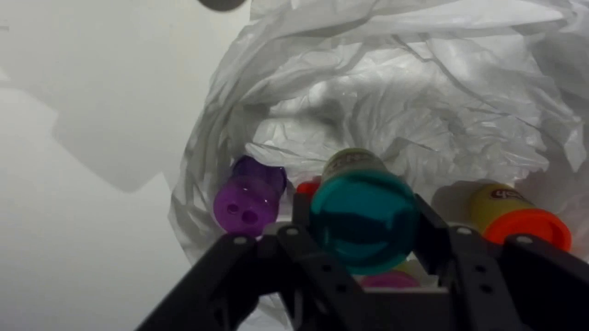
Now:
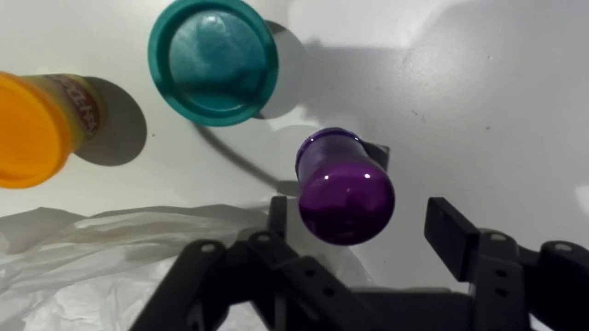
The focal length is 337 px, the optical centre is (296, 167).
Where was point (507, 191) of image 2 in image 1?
out of view
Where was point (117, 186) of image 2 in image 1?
out of view
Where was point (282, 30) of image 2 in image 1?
out of view
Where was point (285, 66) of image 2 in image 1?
out of view
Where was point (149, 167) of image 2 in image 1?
out of view
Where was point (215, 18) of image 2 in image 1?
out of view
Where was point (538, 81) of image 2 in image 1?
out of view
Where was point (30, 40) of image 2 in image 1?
out of view
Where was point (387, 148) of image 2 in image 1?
out of view
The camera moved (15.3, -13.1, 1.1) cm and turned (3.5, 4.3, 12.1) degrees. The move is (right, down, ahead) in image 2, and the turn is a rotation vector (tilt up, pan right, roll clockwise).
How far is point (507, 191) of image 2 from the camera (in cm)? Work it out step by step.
Match in image 1: out of view, so can't triangulate
Depth by eye ~ 21.8 cm
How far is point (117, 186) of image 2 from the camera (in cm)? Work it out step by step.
Match in image 1: out of view, so can't triangulate
Depth by eye ~ 21.1 cm
